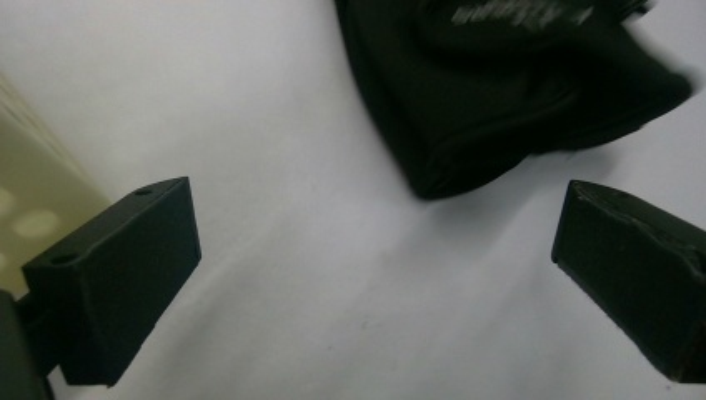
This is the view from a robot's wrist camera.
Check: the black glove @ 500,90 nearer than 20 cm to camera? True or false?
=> true
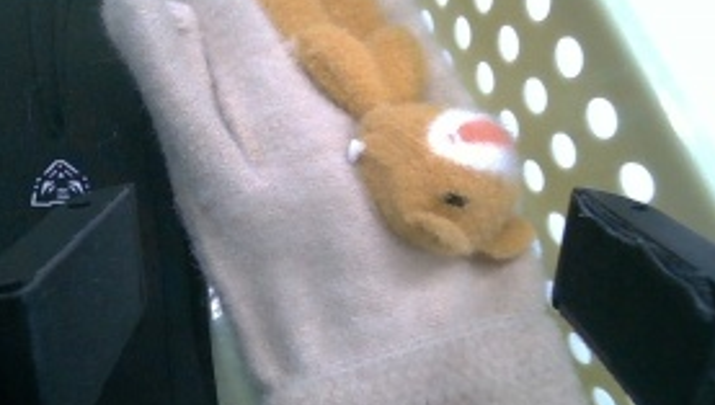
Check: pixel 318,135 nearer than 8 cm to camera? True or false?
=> false
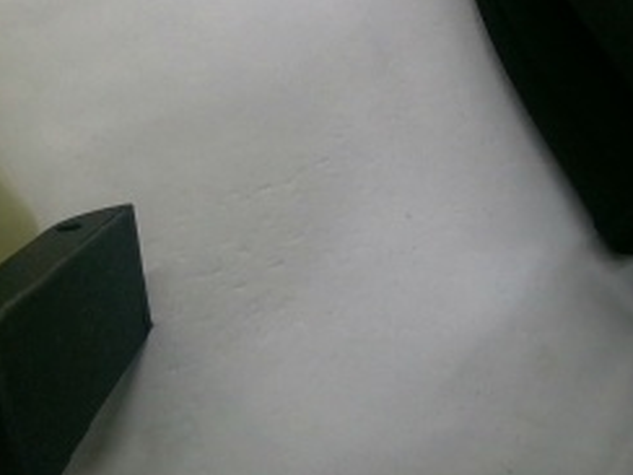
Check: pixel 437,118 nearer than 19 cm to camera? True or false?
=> true
